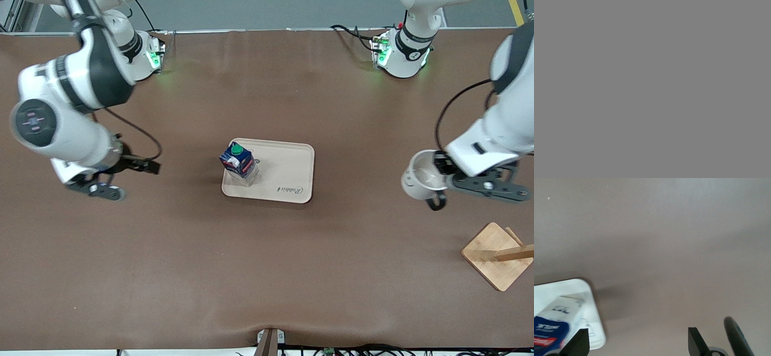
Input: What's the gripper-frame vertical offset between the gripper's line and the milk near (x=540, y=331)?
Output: down by 67 millimeters
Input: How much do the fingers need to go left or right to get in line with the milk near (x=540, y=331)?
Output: left by 184 millimeters
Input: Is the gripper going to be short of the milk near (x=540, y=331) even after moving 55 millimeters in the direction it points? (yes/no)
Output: yes
